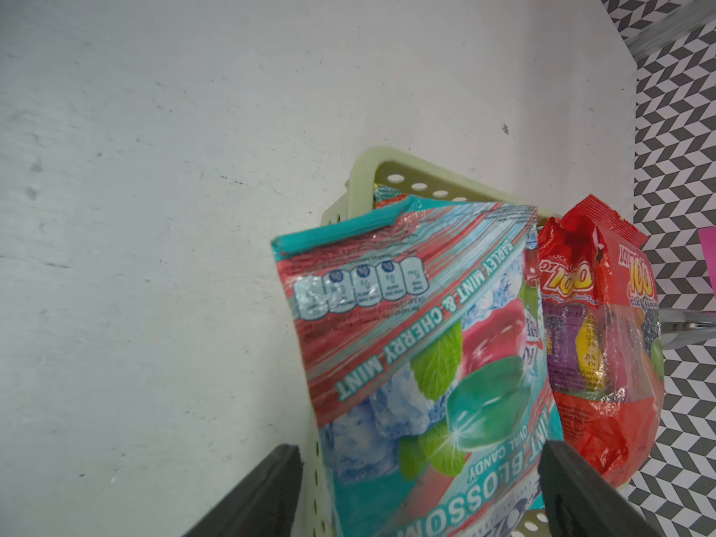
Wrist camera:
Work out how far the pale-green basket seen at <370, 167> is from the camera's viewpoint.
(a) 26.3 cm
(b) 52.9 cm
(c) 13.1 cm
(c)
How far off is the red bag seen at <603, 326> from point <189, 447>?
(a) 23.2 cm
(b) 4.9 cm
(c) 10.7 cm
(a)
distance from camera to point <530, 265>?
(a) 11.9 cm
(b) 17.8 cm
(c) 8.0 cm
(a)
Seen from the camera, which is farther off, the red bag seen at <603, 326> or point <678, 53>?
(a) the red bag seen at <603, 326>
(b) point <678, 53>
(b)
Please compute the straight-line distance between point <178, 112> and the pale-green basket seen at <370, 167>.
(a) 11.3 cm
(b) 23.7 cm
(a)
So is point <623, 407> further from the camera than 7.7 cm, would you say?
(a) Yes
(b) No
(a)
